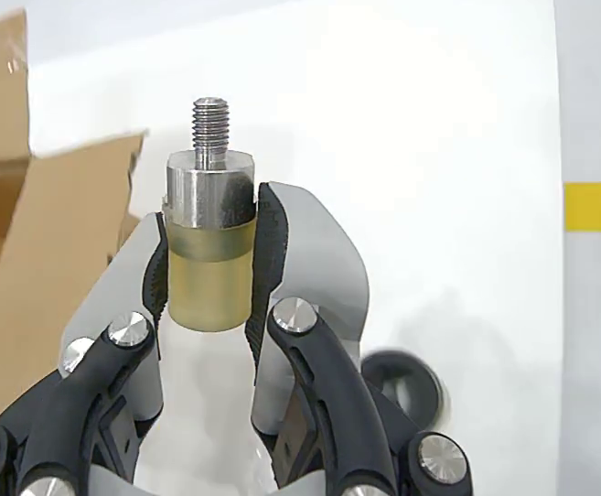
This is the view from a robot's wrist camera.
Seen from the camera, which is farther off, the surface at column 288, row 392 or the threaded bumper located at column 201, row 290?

the threaded bumper located at column 201, row 290

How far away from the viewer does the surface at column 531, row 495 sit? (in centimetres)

27.6 cm

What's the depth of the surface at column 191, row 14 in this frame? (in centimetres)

146.3 cm

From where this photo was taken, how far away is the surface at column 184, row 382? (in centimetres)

37.6 cm

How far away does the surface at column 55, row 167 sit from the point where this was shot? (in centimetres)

28.2 cm

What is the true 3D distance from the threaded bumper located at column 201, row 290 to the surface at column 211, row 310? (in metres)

0.007 m

